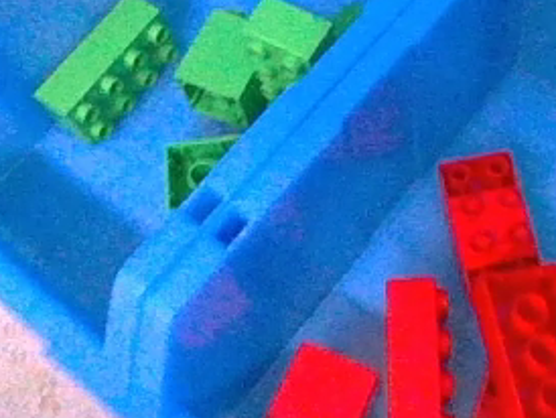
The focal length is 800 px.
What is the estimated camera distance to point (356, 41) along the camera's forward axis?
10.10 inches

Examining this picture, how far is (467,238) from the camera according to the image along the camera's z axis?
31.5 centimetres

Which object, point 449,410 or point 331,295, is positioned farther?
point 331,295

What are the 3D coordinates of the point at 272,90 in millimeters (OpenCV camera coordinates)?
(-1, -51, 347)

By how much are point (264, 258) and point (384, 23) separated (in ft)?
0.28

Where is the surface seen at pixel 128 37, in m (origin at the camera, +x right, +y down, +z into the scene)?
(-0.064, -0.076, 0.364)

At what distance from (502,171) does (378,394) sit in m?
0.10

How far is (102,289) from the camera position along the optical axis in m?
0.36

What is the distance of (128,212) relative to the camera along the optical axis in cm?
37.0

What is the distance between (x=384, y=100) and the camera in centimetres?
26.3

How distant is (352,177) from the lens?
0.917 feet

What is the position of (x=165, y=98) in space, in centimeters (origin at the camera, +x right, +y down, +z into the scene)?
(-5.2, -5.2, 38.8)

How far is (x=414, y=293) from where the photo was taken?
0.987ft

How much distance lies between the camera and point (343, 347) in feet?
1.08

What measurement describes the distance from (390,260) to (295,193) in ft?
0.34

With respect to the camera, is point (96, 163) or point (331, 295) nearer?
point (331, 295)

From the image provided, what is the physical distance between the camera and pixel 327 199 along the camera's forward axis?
0.901ft

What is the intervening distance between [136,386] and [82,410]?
3.59 inches

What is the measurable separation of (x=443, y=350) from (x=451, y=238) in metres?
0.06

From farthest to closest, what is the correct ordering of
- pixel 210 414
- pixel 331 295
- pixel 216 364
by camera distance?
pixel 331 295 > pixel 210 414 > pixel 216 364

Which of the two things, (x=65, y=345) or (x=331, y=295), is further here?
(x=331, y=295)

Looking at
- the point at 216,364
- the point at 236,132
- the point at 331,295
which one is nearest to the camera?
the point at 216,364

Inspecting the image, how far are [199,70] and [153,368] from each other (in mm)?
149
